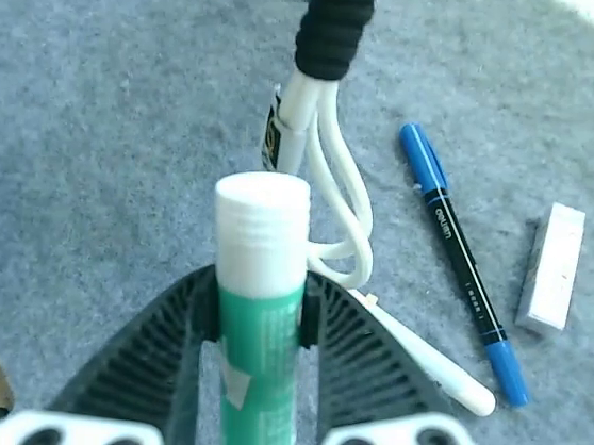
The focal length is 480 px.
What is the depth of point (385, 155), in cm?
25.5
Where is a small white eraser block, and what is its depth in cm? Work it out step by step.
Position in the image: (550, 265)
Edge pixels: (538, 332), (565, 206)
Size in pixels = sqrt((565 - 538)**2 + (332 - 206)**2) = 129 px
Real size ~ 6.1 cm
Depth = focal length * real size / size in pixels = 480 * 6.1 / 129 = 22.7 cm
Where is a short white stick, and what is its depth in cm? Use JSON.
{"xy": [432, 360], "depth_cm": 20.0}
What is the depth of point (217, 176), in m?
0.250
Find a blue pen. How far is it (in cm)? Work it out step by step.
Position in the image: (458, 263)
Edge pixels: (408, 123), (518, 406)
Size in pixels = sqrt((518 - 408)**2 + (406 - 123)**2) = 304 px
Real size ~ 13.9 cm
Depth = focal length * real size / size in pixels = 480 * 13.9 / 304 = 21.9 cm
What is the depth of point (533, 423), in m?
0.198
